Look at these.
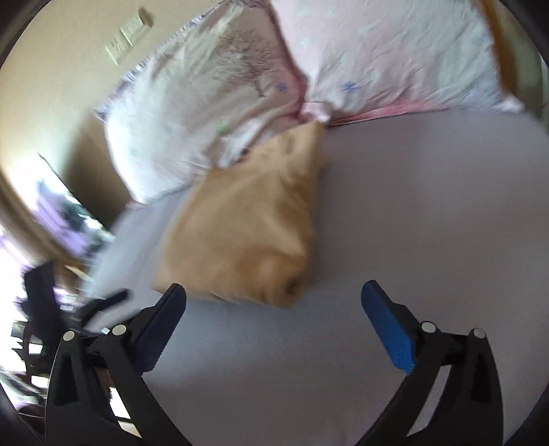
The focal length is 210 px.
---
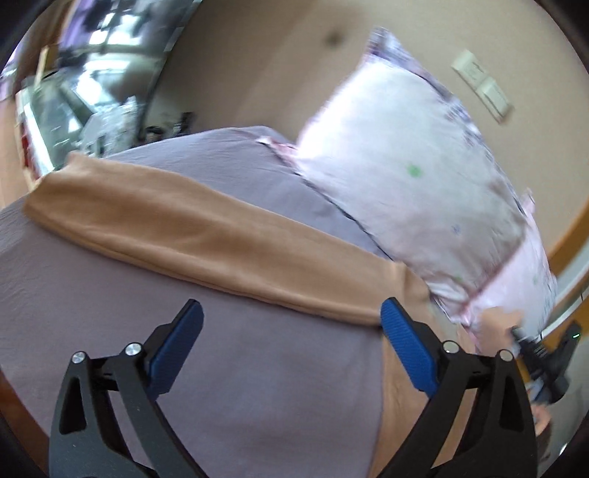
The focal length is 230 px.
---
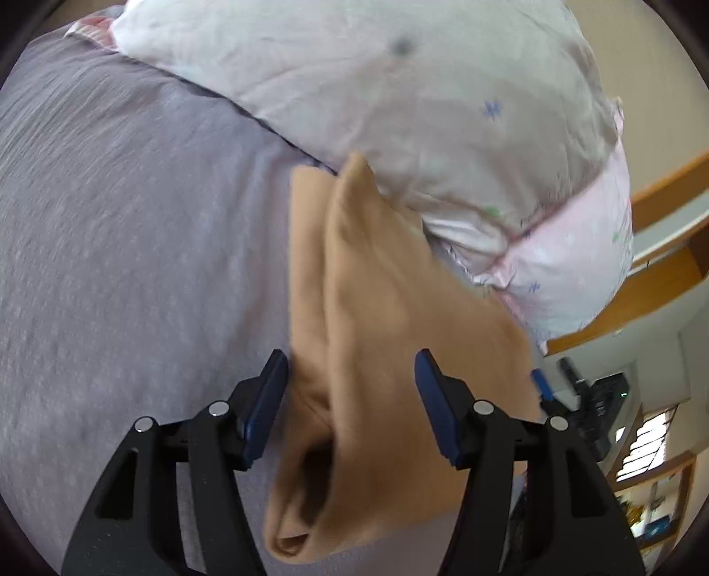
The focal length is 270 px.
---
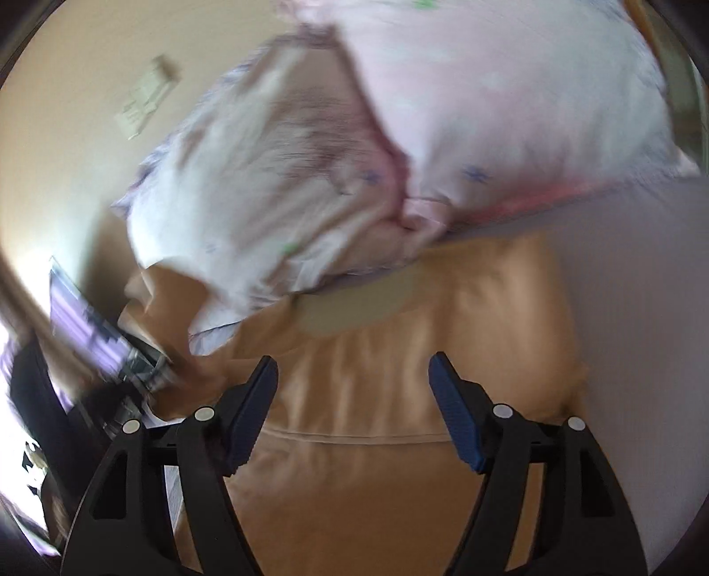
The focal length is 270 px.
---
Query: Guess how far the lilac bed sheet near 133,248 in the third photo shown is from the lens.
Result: approximately 8.0 centimetres
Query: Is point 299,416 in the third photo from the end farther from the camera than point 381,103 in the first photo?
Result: no
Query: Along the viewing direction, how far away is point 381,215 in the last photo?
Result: approximately 30.9 centimetres
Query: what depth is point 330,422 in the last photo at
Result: approximately 20.8 centimetres
